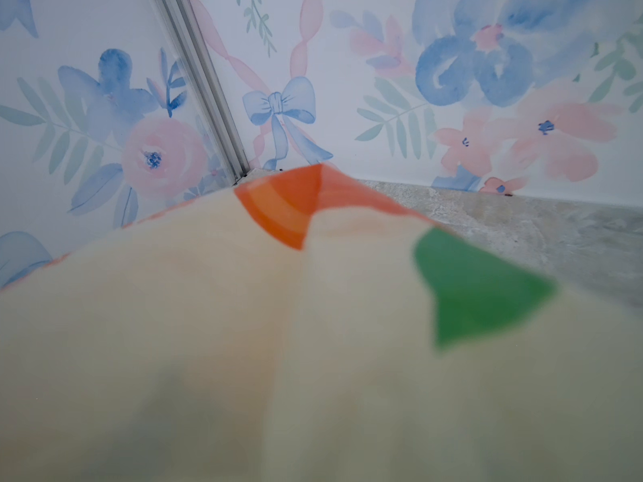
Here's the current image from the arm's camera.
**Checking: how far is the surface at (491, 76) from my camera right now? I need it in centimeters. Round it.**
28 cm

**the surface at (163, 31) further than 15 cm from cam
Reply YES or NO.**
YES

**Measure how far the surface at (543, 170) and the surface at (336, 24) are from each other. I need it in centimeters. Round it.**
27 cm

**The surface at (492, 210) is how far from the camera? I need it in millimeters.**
308 mm

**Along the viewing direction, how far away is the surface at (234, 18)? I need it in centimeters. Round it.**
36 cm

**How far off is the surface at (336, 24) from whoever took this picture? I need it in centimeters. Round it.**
32 cm

